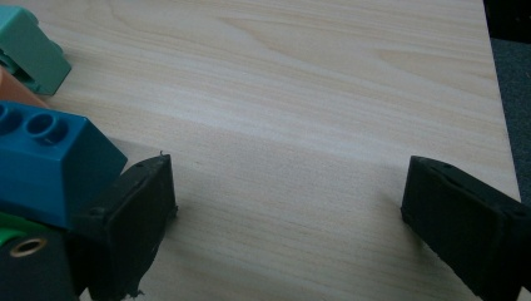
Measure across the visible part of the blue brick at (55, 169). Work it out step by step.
True size ~ 3.5 cm
Edges: (45, 222), (66, 113)
Apparent size = sqrt((66 - 45)**2 + (222 - 113)**2) = 111 px
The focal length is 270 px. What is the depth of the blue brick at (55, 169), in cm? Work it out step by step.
Depth = focal length * true size / apparent size = 270 * 3.5 / 111 = 8.5 cm
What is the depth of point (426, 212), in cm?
7.7
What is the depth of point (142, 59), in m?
0.138
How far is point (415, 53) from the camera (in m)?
0.139
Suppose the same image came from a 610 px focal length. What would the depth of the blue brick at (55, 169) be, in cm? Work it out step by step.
Depth = focal length * true size / apparent size = 610 * 3.5 / 111 = 19.2 cm
